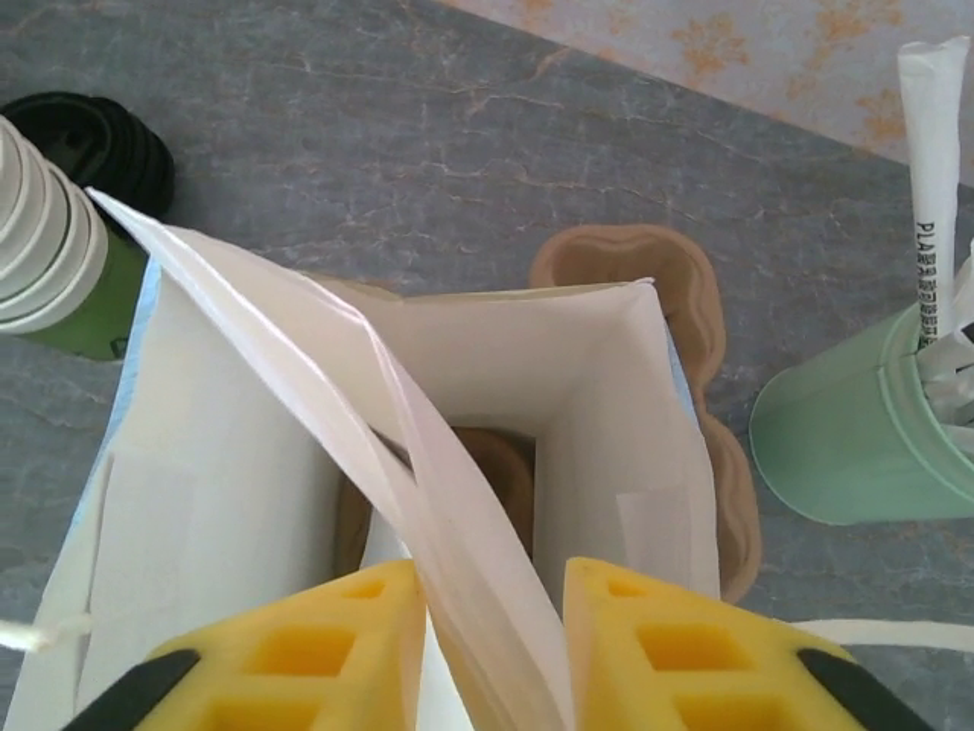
**Would the tool's pointing direction hit within 2 cm of the paper bag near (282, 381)?**
no

**To line the hand up with the white stick near (932, 69), how far left or right, and how far up or down? No need to be exact.**
right 11 cm and up 7 cm

**The white stick near (932, 69): still ahead of the fingertips after they advance 4.5 cm in the direction they face?**
yes

**What's the along-axis gap between the gripper tips and the paper bag? No need to be exact.**
approx. 2 cm

